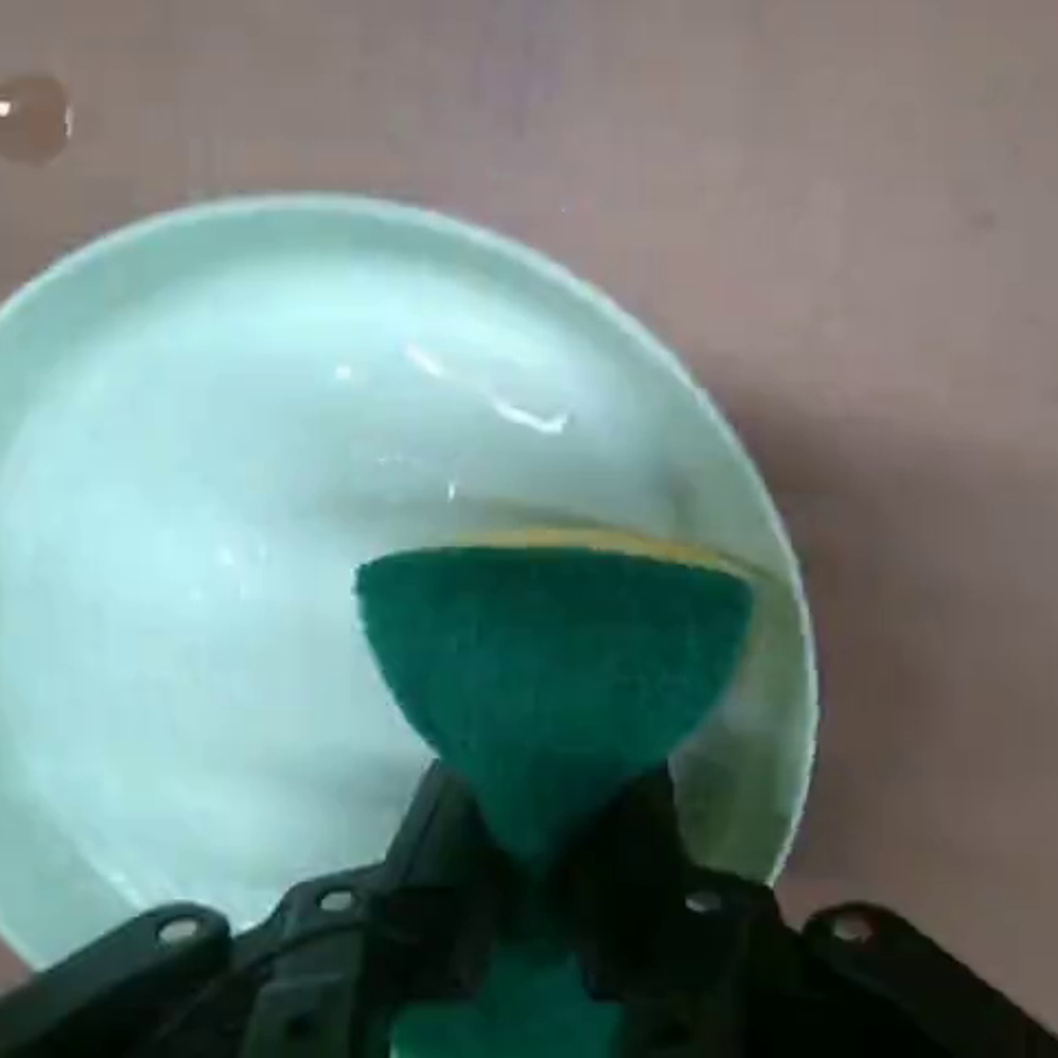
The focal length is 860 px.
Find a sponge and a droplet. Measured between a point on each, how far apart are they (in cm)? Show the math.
Sponge: at (554, 651), depth ~ 12.7 cm
Droplet: at (25, 113), depth ~ 16.4 cm
Gap across the image ~ 14.4 cm
Depth gap = 16.4 - 12.7 = 3.7 cm
Distance = sqrt(gap across the image**2 + depth gap**2) = sqrt(14.4**2 + 3.7**2) = 14.9 cm
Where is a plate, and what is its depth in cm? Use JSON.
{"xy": [223, 508], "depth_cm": 17.3}
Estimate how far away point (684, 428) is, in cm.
15.1
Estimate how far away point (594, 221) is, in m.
0.159
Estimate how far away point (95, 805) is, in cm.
18.6
